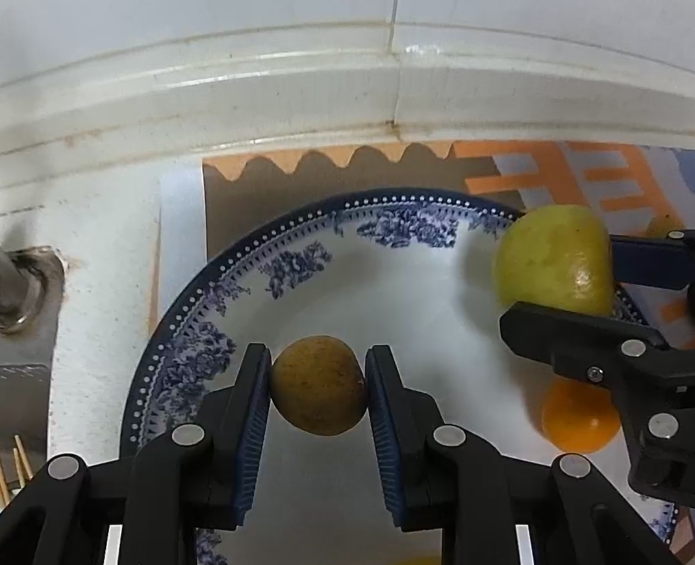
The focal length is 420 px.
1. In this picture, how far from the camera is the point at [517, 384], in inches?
6.0 inches.
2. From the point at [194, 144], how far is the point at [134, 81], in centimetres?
4.9 centimetres.
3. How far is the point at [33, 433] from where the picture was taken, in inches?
5.5 inches.
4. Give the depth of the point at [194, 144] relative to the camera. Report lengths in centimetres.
21.1 centimetres.
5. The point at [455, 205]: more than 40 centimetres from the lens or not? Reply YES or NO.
NO.
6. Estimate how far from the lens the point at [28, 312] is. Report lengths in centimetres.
16.5 centimetres.
